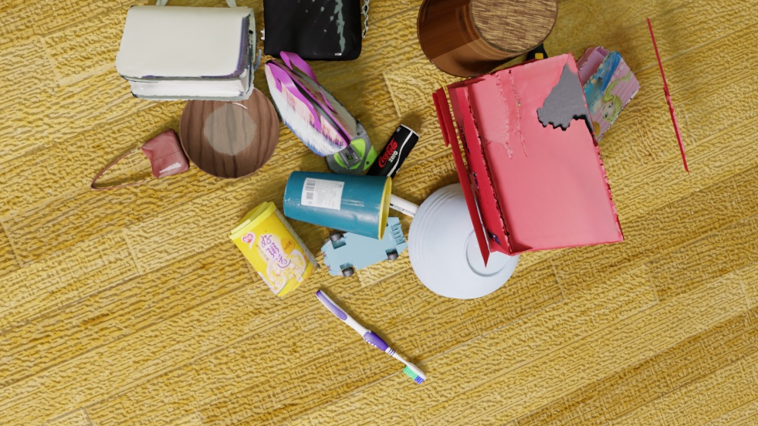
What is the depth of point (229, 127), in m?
0.852
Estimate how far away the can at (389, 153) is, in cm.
90.1
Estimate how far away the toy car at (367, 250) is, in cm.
90.2
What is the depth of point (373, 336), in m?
0.909
